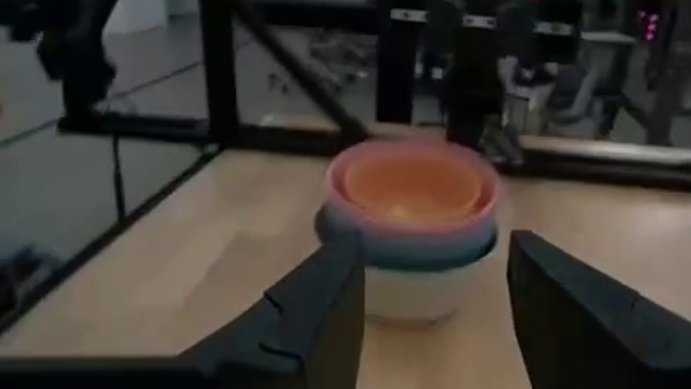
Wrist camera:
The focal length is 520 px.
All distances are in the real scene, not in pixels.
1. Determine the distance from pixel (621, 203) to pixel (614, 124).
169.9 centimetres.
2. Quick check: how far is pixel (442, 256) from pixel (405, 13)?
25.3 centimetres.
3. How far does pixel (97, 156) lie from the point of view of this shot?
76.3 centimetres.
